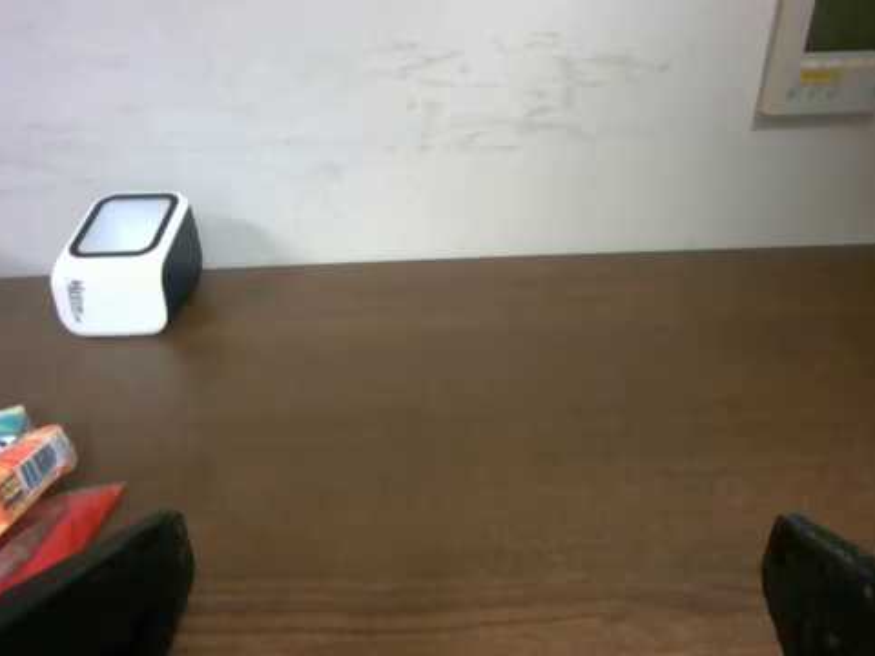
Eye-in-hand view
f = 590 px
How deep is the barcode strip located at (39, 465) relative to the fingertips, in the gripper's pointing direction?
15.6 centimetres.
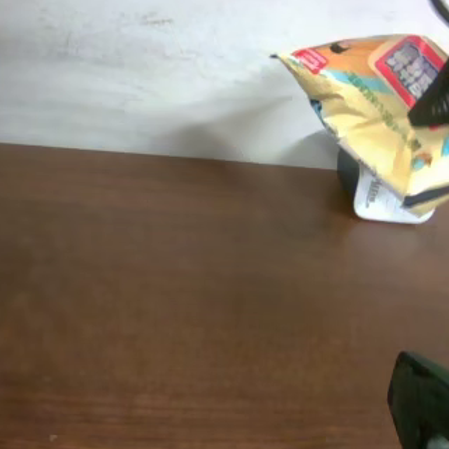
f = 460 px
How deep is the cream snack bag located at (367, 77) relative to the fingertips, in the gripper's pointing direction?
34.9 centimetres.
